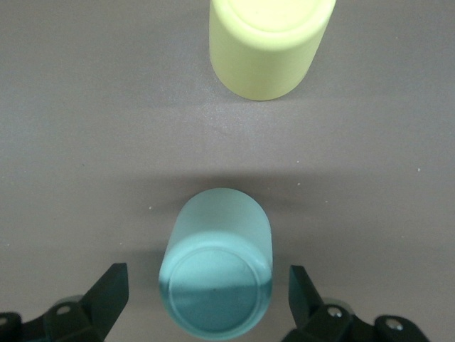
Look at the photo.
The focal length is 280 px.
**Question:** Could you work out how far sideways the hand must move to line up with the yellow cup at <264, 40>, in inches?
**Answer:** 1.0in right

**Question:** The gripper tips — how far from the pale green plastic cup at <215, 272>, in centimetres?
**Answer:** ~3.7cm

